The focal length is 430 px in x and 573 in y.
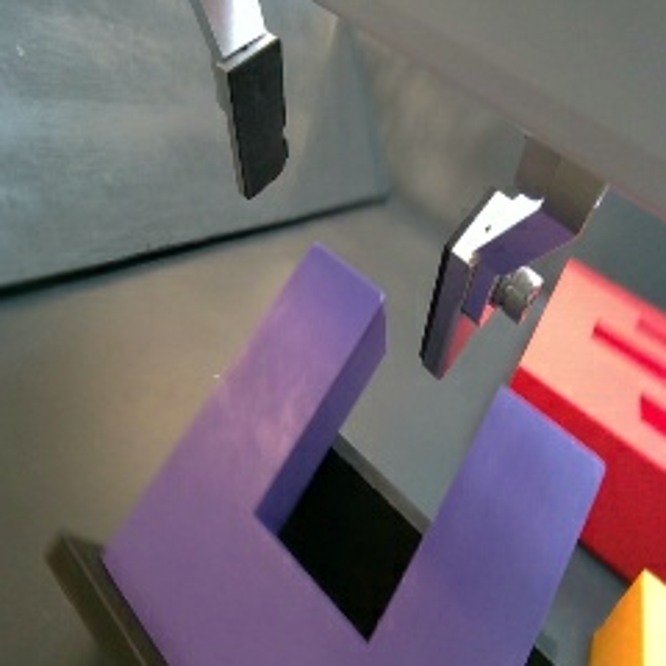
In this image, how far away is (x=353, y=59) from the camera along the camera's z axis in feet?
1.856

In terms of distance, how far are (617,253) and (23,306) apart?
20.61 inches

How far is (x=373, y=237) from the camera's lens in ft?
1.530

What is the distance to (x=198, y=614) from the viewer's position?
0.370 ft

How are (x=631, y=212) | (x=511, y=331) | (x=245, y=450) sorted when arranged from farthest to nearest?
(x=631, y=212), (x=511, y=331), (x=245, y=450)

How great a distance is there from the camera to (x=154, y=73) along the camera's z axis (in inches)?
12.61

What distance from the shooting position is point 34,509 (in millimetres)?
157

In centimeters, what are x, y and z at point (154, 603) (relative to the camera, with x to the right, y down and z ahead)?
(-4.9, 5.5, 11.5)

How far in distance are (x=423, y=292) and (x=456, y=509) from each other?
30.5 cm

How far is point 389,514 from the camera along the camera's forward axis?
0.482ft

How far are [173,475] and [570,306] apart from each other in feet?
1.019

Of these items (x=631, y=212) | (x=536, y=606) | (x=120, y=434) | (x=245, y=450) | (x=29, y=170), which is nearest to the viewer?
(x=536, y=606)

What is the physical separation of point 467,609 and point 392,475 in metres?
0.126

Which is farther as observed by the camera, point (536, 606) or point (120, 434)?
point (120, 434)

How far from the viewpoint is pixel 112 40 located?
0.298 meters

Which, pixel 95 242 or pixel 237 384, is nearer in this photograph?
pixel 237 384

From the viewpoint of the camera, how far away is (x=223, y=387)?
0.135 m

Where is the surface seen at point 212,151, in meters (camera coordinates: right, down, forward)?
(-0.098, -0.111, 0.350)

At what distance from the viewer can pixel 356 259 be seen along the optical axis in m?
0.411

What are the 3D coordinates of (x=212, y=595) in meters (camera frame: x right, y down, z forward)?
(-0.032, 0.053, 0.114)

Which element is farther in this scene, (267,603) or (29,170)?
(29,170)

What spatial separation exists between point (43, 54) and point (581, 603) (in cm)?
37.9
